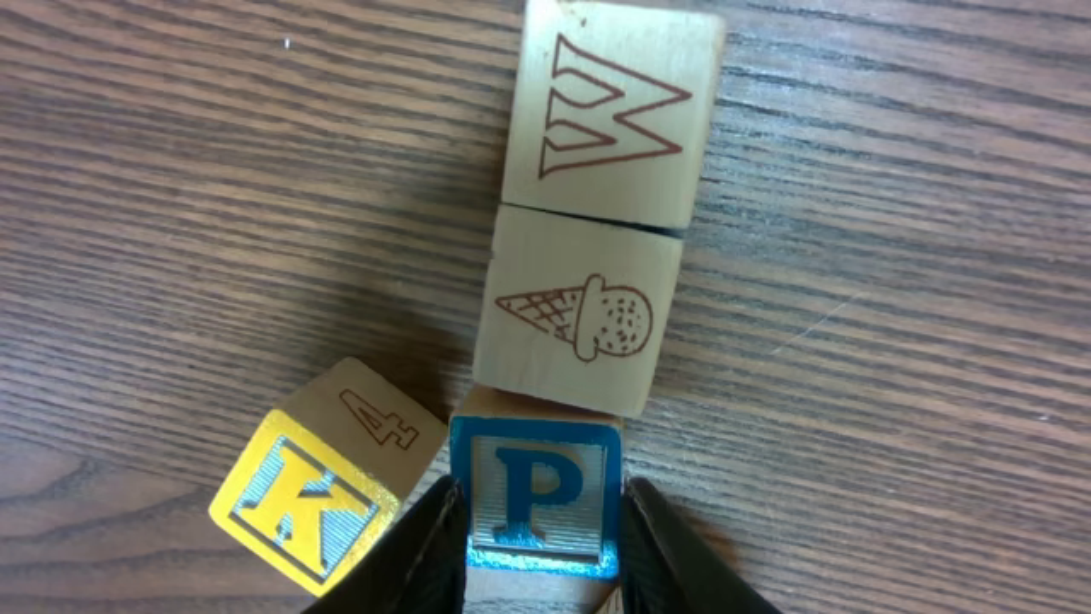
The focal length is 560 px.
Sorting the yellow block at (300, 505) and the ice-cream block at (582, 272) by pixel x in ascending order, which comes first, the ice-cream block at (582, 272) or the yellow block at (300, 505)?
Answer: The yellow block.
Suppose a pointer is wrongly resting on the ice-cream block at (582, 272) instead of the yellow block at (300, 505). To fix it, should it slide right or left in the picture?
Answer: Left.
